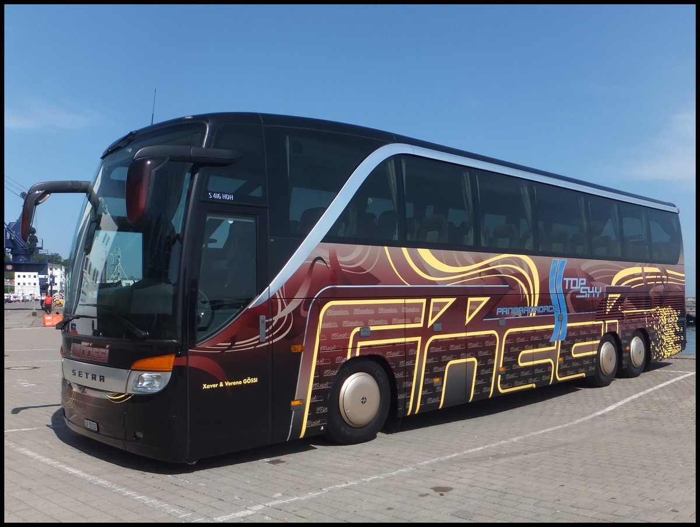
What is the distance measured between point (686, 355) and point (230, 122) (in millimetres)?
19120

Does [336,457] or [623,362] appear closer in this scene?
[336,457]

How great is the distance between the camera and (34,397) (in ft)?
38.4

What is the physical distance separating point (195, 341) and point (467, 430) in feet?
15.1

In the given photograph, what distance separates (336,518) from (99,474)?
283 centimetres

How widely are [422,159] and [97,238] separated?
14.6 ft

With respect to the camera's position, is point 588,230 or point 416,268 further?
point 588,230

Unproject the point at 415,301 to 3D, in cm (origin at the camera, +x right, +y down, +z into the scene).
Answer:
(90, 52, 891)

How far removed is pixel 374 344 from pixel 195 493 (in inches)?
120

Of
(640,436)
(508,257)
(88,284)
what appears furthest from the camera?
(508,257)

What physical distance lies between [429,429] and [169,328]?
4.56 meters

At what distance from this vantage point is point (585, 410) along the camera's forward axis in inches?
434

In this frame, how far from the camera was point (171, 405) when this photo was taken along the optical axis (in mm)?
6379

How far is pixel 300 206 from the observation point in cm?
754

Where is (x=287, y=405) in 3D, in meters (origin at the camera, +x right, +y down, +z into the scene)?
(-0.70, 1.59, 7.30)

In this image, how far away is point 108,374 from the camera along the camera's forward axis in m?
6.81

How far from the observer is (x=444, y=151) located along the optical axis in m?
9.69

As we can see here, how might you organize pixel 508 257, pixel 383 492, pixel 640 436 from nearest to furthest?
pixel 383 492
pixel 640 436
pixel 508 257

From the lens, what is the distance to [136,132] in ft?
25.5

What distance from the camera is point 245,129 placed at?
7.18 metres

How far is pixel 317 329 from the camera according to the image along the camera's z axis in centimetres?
769

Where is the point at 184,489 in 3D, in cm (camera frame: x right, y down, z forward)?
(-158, 215, 623)

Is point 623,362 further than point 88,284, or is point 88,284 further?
point 623,362
